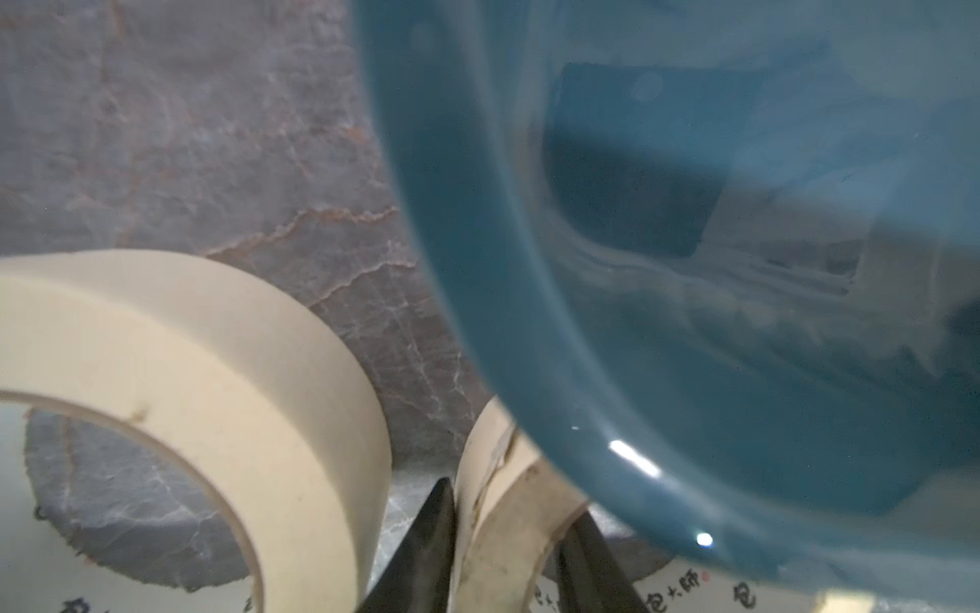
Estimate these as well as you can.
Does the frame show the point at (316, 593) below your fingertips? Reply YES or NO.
YES

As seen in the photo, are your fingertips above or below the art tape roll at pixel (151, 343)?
below

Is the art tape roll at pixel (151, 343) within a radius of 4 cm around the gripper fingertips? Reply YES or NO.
NO

